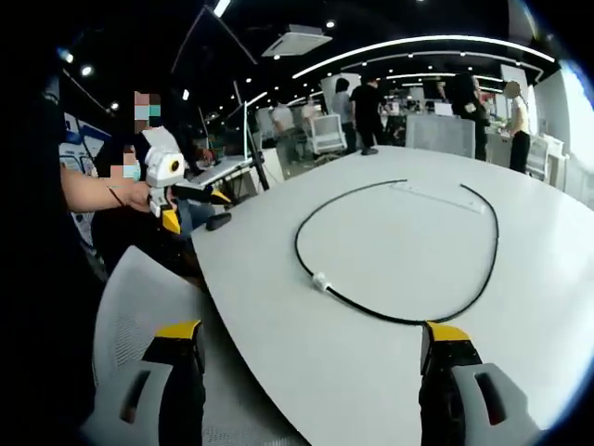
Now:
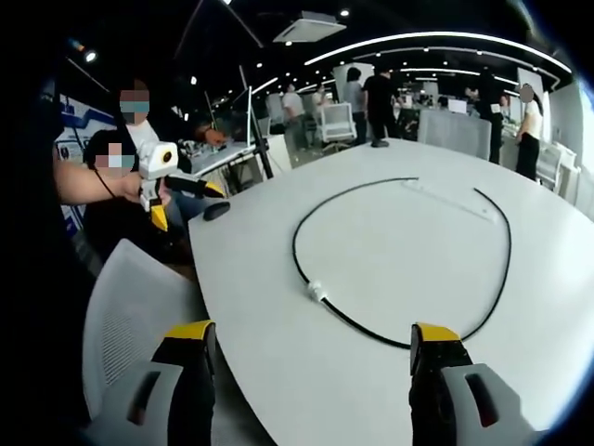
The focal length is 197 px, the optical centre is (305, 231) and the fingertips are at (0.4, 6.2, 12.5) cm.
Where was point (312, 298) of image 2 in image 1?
[317, 288]
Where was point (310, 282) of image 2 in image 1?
[314, 274]
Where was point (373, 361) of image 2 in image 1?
[379, 340]
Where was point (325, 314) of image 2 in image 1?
[331, 301]
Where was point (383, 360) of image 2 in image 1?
[389, 339]
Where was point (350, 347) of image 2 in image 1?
[356, 328]
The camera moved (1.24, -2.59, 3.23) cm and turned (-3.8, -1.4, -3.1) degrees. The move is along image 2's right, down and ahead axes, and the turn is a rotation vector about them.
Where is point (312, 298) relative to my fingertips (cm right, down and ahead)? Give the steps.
In image 1: (317, 288)
Lens distortion: small
Corrected for the turn = (317, 288) rotated by (3.8, 1.4, 3.1) degrees = (319, 275)
Disparity in y = 275 - 298 = -23 px
Pixels from centre = 275 - 231 = 44 px
Depth = (focal length · move down - pixels from centre · move ahead) / disparity = (197 · (-2.59) - 44 · 3.23) / (-23) = (-510.23 - 142.12) / (-23) = -652.35 / (-23) = 28.4 cm
Right of the camera ≈ 1.0 cm
Down from the camera ≈ 10.1 cm
Offset = (right, down, depth) - fingertips = (1.0, 10.1, 28.4) - (0.4, 6.2, 12.5) = (0.6, 3.9, 15.9) cm
Would closing now pinch that exact spot? no
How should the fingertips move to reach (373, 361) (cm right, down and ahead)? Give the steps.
In image 1: (379, 340)
Lens distortion: too large to triangulate
Depth ≈ 18.4 cm
Right of the camera ≈ 8.0 cm
Down from the camera ≈ 15.4 cm
Offset = (right, down, depth) - fingertips = (8.0, 15.4, 18.4) - (0.4, 6.2, 12.5) = (7.6, 9.2, 5.9) cm
Would closing now pinch that exact spot? no
